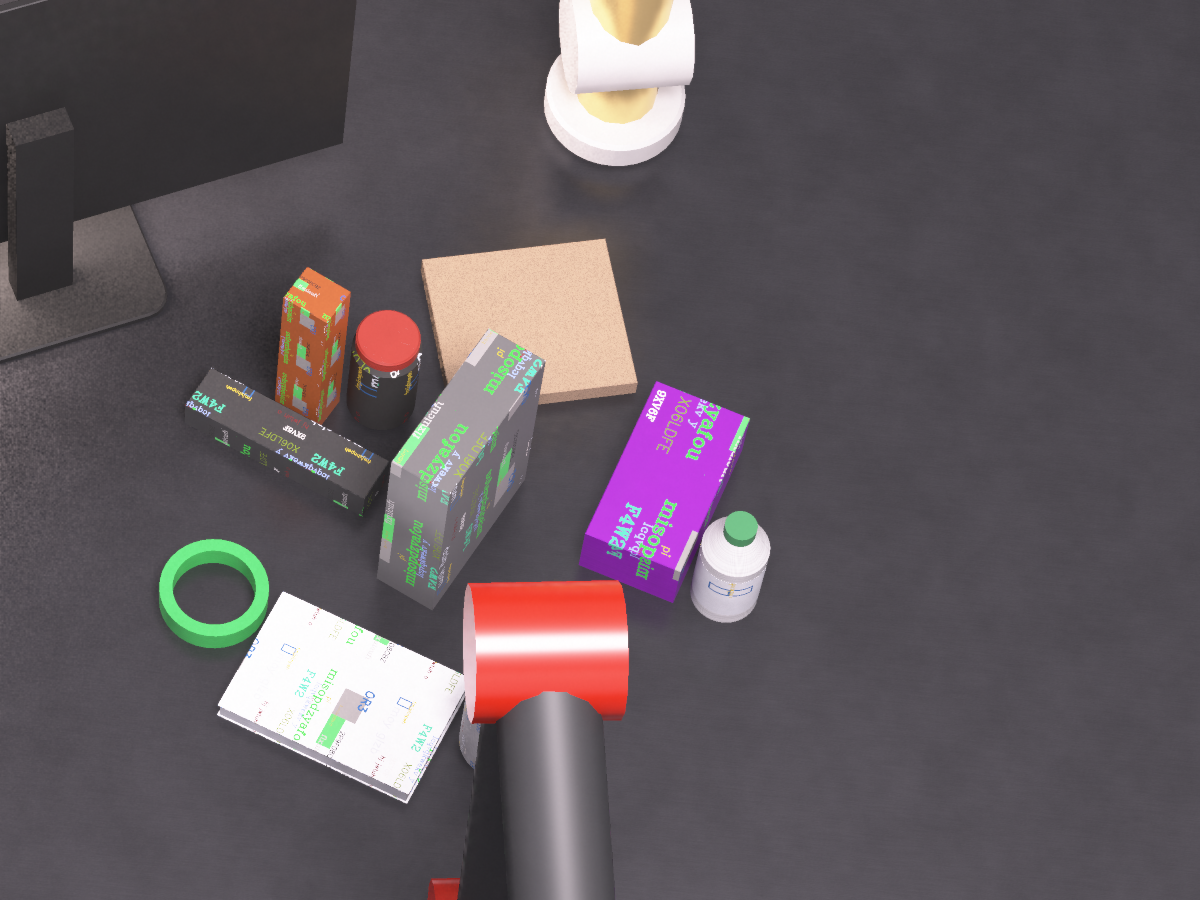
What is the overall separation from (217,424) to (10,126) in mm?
354

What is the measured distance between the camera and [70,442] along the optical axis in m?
4.554

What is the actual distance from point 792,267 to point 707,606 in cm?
39.3

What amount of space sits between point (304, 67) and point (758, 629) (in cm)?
66.5

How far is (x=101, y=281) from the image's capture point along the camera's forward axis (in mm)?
4630

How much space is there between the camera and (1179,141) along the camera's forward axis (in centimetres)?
484.0

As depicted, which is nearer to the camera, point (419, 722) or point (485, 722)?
point (485, 722)

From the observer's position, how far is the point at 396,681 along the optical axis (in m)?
4.444

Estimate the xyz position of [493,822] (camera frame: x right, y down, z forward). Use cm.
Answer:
(-8.6, 30.1, 396.8)

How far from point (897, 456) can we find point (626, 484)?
11.13 inches

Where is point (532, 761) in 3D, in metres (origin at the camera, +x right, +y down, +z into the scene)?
(-0.052, 0.239, 3.770)

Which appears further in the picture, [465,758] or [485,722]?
[465,758]

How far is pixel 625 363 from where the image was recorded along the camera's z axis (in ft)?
15.190

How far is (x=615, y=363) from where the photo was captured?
15.186 ft

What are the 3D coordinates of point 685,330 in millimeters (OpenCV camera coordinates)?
(81, -114, 4678)

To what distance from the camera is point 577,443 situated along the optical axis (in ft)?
15.113

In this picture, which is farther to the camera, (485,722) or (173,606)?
(173,606)

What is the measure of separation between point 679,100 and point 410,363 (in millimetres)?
447

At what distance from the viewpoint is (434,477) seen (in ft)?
14.169

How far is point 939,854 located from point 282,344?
75.7cm

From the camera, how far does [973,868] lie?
4432 mm
